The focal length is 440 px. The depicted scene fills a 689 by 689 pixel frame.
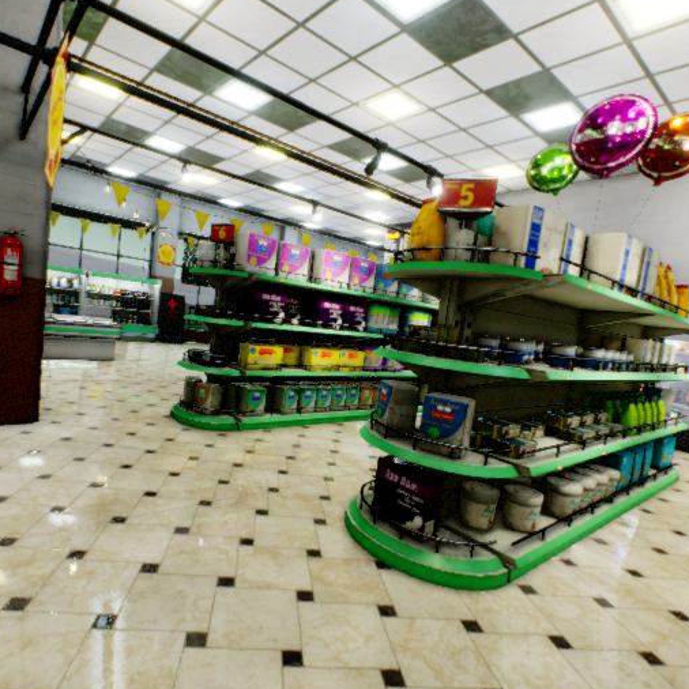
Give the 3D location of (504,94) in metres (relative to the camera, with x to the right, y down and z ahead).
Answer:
(2.29, -3.61, 6.63)

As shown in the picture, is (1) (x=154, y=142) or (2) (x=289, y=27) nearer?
(2) (x=289, y=27)

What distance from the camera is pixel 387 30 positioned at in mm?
5411

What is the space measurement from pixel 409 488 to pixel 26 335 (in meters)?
4.15

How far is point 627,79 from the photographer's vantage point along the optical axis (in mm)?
6041

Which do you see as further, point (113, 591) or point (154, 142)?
point (154, 142)

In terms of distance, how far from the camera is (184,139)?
31.1 feet

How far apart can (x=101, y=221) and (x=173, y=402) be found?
32.4 ft

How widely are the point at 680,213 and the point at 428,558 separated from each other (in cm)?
897

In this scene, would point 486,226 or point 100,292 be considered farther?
point 100,292

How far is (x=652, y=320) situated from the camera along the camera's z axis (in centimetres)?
490

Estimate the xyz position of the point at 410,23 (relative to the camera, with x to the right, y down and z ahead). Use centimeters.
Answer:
(74, -372, 526)

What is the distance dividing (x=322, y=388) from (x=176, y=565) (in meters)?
3.89

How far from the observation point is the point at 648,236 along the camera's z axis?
8.91 metres

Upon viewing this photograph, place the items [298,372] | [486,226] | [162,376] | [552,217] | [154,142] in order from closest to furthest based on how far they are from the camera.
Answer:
1. [552,217]
2. [486,226]
3. [298,372]
4. [162,376]
5. [154,142]

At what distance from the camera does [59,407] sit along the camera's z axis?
518 cm

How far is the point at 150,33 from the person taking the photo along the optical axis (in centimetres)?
302

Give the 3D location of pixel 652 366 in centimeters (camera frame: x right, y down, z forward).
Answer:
(286, 22, 430)

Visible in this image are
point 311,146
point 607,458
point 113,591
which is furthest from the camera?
point 311,146

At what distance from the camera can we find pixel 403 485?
2.93 metres

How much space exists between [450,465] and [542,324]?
192cm

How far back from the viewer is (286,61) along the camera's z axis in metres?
6.23

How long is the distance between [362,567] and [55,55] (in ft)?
12.1
